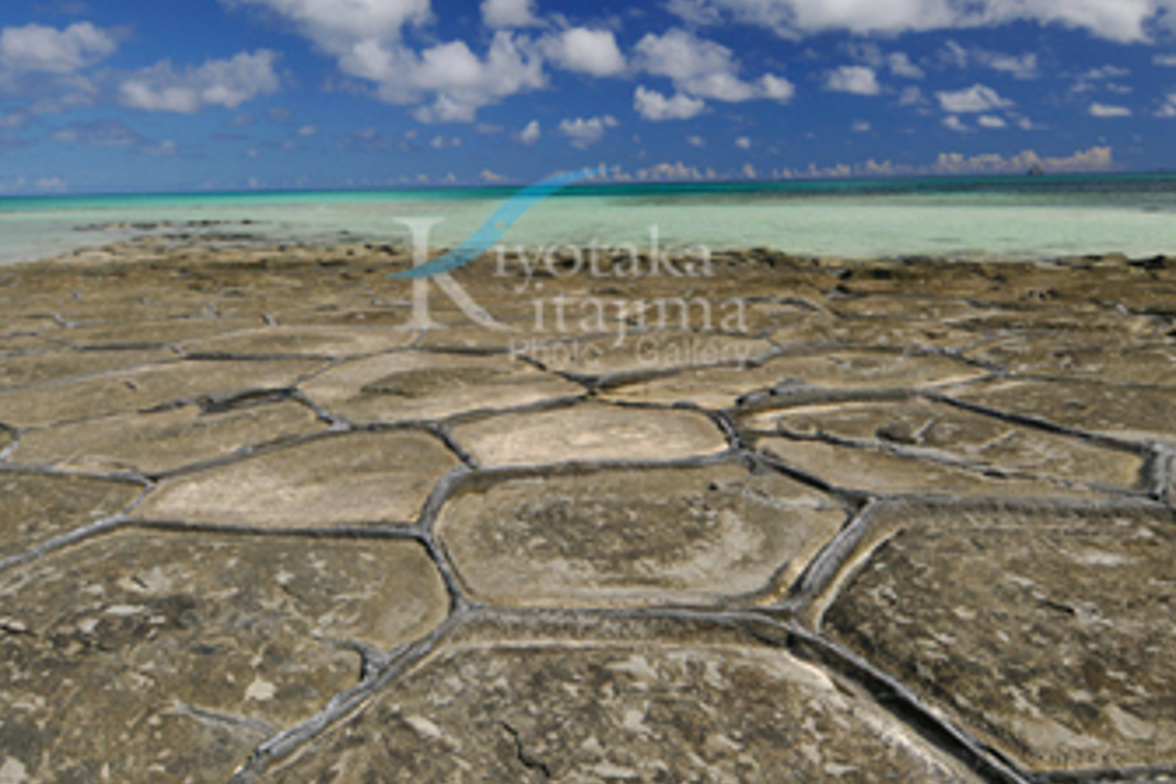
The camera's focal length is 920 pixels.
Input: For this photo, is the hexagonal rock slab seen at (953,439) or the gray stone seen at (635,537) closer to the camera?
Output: The gray stone
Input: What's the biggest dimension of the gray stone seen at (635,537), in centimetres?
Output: 115.5 cm
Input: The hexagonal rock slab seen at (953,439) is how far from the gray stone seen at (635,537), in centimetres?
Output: 147.4 cm
